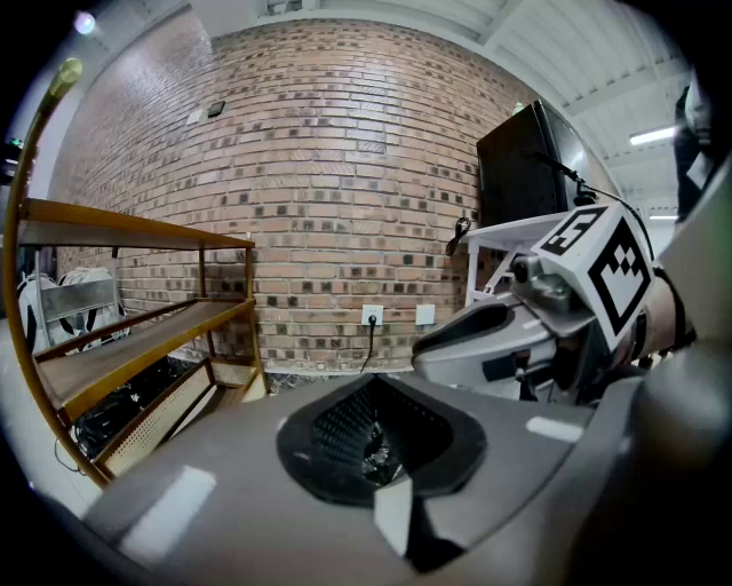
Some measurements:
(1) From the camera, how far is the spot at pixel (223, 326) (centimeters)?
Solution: About 62.0 centimeters
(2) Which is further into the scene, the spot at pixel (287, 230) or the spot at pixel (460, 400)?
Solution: The spot at pixel (287, 230)
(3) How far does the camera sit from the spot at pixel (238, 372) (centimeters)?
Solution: About 60.4 centimeters
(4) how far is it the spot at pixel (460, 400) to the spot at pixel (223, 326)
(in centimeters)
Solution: About 89.1 centimeters
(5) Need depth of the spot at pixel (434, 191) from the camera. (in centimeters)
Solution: About 67.3 centimeters
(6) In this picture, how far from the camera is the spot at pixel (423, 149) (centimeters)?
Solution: About 63.7 centimeters
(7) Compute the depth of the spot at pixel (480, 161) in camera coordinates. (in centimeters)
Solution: About 60.9 centimeters
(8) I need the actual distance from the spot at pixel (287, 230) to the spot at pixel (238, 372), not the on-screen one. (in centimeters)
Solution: About 64.4 centimeters
